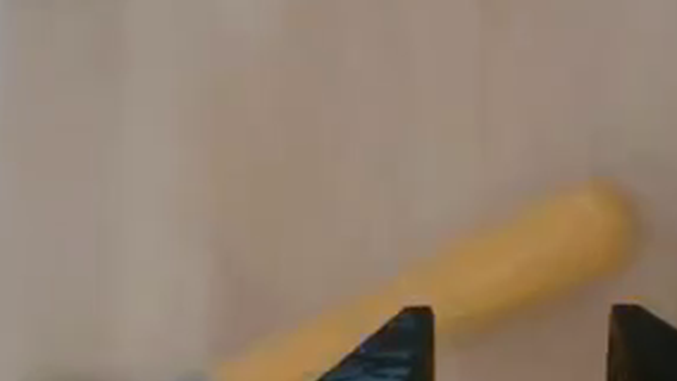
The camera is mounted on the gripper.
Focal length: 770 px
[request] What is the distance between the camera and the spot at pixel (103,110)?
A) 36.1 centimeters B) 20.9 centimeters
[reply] B
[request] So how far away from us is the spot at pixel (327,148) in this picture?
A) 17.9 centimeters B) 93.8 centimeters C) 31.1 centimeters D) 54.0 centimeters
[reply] A
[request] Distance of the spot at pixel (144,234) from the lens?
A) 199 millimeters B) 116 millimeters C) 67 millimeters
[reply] A
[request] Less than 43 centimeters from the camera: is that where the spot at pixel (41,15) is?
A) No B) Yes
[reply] B
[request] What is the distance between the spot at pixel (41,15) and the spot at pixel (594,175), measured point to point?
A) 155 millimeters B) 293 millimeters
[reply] A
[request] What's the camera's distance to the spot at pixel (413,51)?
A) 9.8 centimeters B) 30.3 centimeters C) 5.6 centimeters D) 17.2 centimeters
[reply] D
